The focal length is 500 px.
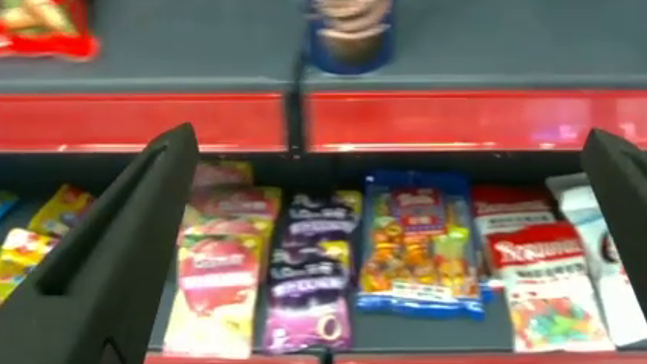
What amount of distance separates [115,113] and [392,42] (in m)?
0.194

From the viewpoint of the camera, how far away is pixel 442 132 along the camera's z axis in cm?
32.9

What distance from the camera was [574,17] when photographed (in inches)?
14.87

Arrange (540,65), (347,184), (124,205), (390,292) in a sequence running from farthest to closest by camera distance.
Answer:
(347,184)
(390,292)
(540,65)
(124,205)

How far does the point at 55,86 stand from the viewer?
359mm

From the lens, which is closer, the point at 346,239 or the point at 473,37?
the point at 473,37

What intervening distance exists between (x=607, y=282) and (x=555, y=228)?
9.3 centimetres

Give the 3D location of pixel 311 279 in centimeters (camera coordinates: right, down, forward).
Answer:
(-1.5, 13.0, 68.3)

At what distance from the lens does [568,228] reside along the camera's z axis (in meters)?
0.680

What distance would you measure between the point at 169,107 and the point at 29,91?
10.2 cm

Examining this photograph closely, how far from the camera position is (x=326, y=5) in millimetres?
303

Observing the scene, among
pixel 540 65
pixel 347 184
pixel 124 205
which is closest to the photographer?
pixel 124 205

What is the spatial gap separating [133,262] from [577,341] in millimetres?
655

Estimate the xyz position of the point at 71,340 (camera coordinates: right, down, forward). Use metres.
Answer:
(-0.036, 0.023, 0.075)

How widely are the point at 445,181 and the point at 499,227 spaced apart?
4.09 inches

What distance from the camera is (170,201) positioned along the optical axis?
11.4cm

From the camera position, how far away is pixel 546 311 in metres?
0.631

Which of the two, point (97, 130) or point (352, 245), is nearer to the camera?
point (97, 130)

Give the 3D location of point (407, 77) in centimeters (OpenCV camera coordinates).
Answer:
(5.6, -6.9, 32.9)

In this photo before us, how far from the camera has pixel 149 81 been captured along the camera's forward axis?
34.8 cm

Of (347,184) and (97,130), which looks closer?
(97,130)

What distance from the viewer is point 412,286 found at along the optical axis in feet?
2.131

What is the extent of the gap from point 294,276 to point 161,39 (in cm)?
39.5
